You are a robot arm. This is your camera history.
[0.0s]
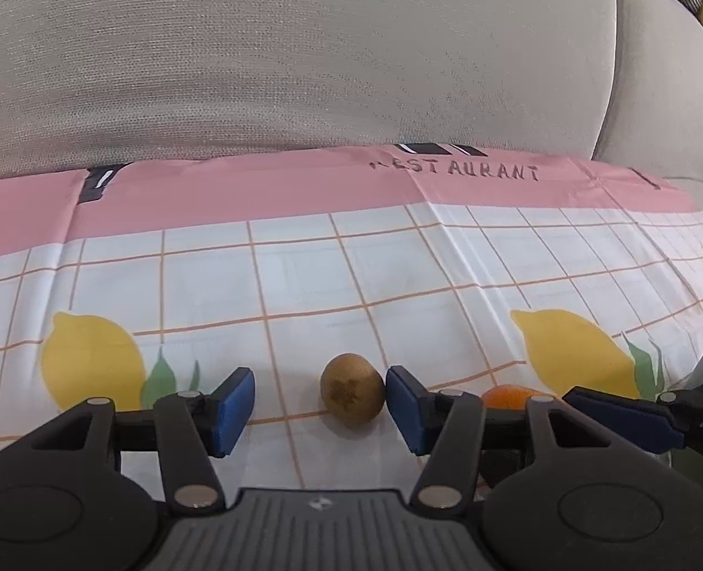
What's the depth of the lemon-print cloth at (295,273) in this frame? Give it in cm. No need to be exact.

22 cm

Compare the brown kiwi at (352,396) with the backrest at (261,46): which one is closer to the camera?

the brown kiwi

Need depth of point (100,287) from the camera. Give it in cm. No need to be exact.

19 cm

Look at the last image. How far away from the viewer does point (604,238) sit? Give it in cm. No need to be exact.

30 cm

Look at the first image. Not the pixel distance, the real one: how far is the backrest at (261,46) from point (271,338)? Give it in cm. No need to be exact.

23 cm

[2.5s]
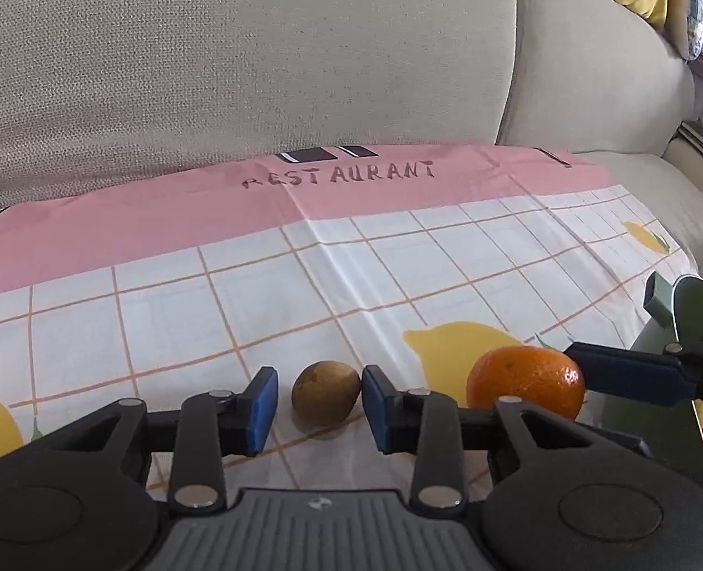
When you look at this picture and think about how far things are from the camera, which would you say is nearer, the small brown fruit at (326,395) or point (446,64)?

the small brown fruit at (326,395)

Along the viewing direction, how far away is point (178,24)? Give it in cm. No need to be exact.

24 cm

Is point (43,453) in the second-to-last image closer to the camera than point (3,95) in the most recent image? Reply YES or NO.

YES

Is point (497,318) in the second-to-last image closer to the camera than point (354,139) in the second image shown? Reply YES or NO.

YES

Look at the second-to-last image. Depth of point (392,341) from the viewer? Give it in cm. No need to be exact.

20 cm

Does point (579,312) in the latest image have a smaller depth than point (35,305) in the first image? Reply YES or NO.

NO

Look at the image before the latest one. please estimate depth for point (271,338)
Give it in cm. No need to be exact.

19 cm

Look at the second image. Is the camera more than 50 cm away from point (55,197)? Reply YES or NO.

NO

